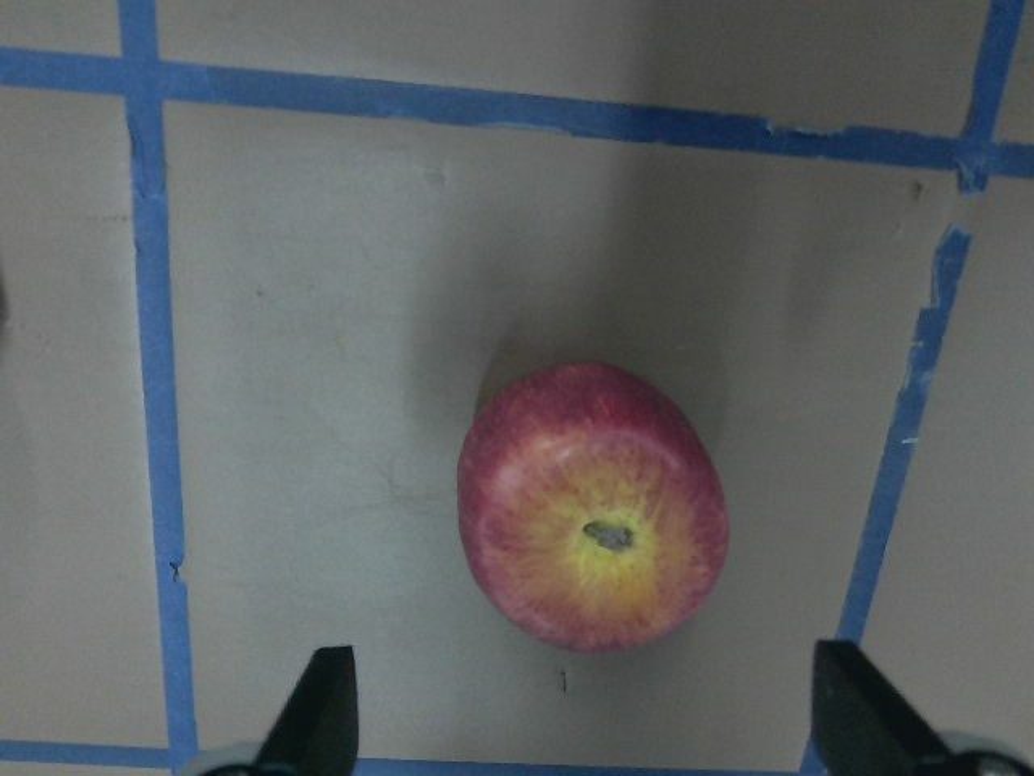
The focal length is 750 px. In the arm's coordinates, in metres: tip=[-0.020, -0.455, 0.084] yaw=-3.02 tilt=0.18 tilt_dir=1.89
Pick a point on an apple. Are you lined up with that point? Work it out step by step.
Apple: at (593, 526)
Spot straight below the gripper: (567, 586)
Error right in the image ≈ 0.007 m
Error up in the image ≈ 0.015 m
Image right, in the arm's axes = (cos(yaw), sin(yaw)) = (cos(-3.02), sin(-3.02)) = (-0.993, -0.121)
Image up, in the arm's axes = (-sin(yaw), cos(yaw)) = (0.121, -0.993)
Move = error right · image right + error up · image up = 0.007 · (-0.993, -0.121) + 0.015 · (0.121, -0.993) = (-0.005, -0.016) m
New position = tip + move = (-0.020, -0.455) + (-0.005, -0.016) = (-0.025, -0.471) m
Distance to move = √((-0.005)² + (-0.016)²) = 0.017 m
Lined up (within 0.02 m)? 0.017 < 0.02, so yes
